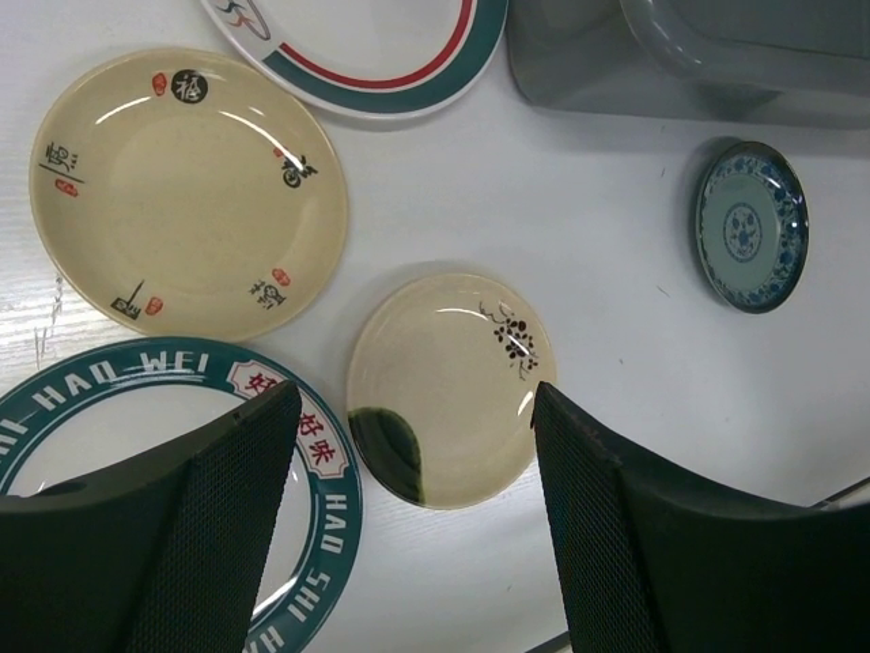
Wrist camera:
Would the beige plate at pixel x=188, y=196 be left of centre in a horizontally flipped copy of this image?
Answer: no
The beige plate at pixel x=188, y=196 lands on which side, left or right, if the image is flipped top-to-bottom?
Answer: left
